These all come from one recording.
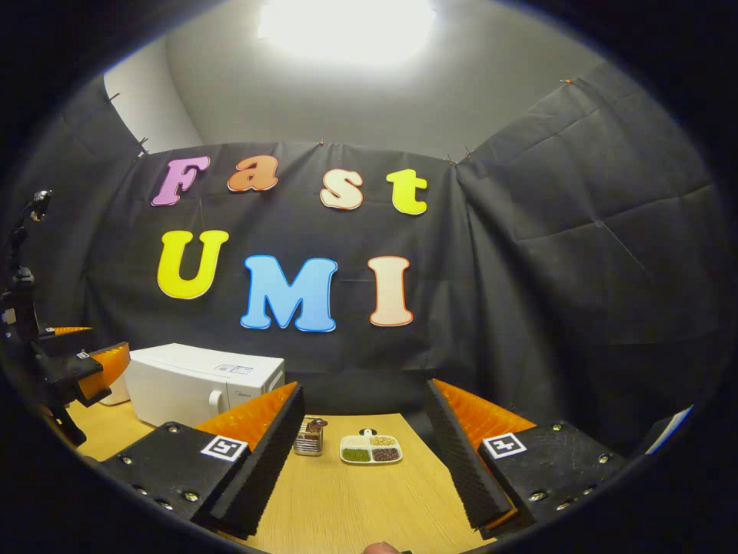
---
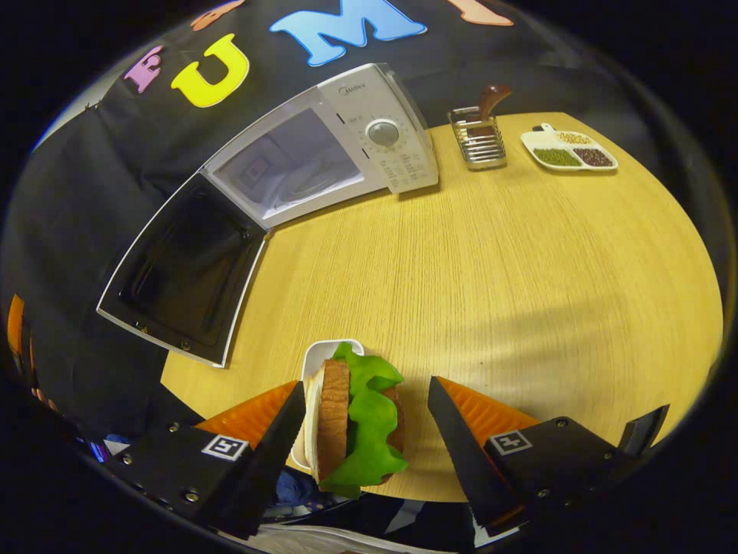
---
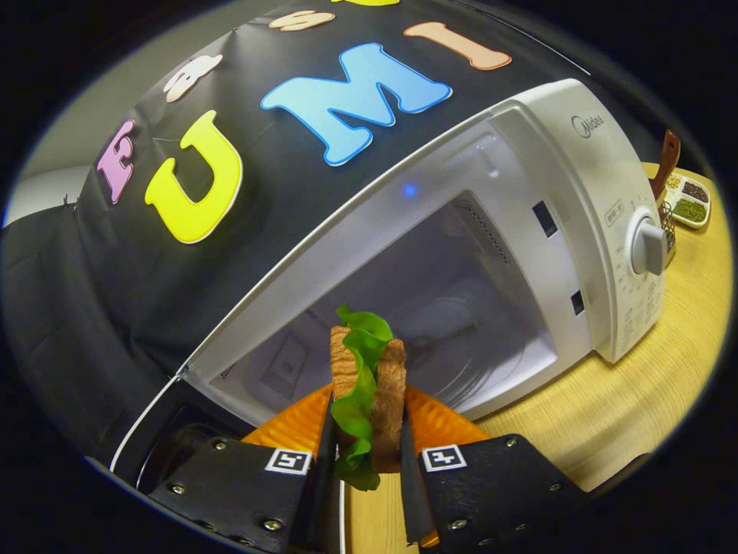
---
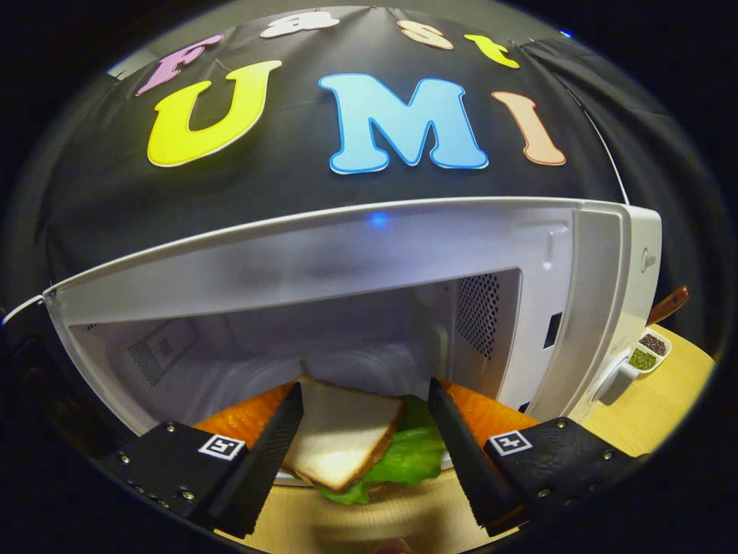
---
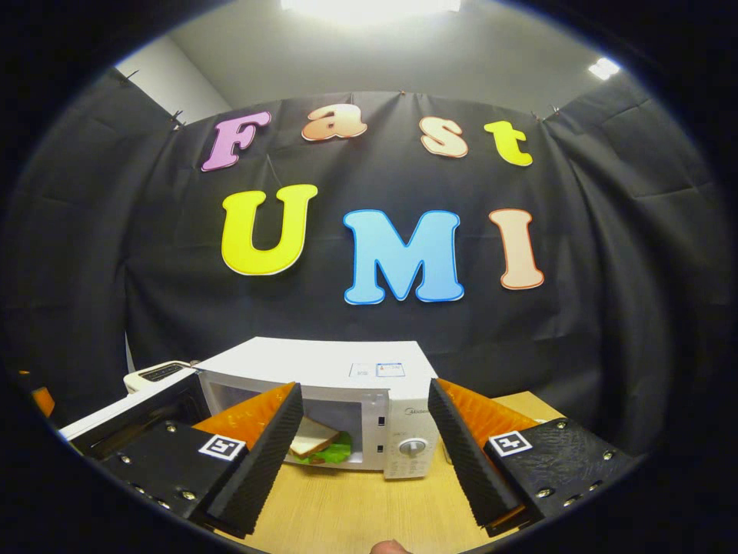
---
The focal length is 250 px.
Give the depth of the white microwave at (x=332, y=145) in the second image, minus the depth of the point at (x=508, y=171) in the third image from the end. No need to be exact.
291 mm
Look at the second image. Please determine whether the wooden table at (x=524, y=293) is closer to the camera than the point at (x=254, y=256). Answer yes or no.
yes
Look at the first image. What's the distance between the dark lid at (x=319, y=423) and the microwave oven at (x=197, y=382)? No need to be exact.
293 mm
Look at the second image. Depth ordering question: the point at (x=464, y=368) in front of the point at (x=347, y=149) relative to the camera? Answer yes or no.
yes
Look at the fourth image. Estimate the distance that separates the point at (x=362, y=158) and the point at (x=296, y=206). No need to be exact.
158 mm
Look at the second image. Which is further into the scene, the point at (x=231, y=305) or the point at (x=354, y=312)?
the point at (x=231, y=305)
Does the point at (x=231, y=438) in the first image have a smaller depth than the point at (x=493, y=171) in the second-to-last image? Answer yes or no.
yes
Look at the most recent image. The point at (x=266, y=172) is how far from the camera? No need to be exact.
717 mm
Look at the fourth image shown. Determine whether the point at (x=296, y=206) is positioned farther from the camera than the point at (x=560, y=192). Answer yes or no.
no
